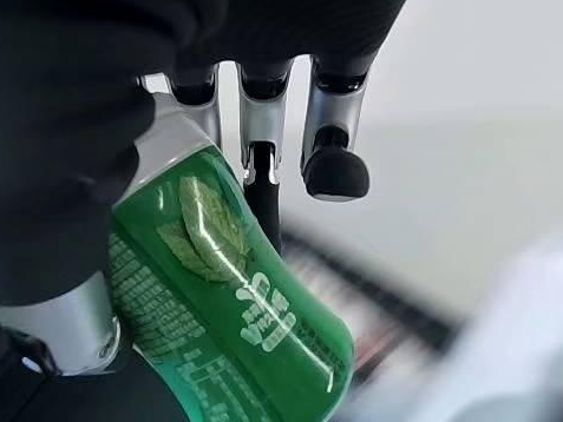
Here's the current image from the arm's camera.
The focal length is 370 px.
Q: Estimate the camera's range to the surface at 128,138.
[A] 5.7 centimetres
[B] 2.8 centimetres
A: A
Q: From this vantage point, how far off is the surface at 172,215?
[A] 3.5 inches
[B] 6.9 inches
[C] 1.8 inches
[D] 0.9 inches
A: A
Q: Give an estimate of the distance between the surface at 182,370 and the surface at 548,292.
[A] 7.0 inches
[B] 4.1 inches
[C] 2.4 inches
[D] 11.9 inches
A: A
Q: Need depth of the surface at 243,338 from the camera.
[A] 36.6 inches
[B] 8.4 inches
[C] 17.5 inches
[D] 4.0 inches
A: D
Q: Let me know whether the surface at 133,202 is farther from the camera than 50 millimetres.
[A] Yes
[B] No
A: A
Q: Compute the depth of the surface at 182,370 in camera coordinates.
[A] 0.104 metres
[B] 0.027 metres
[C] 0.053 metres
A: A
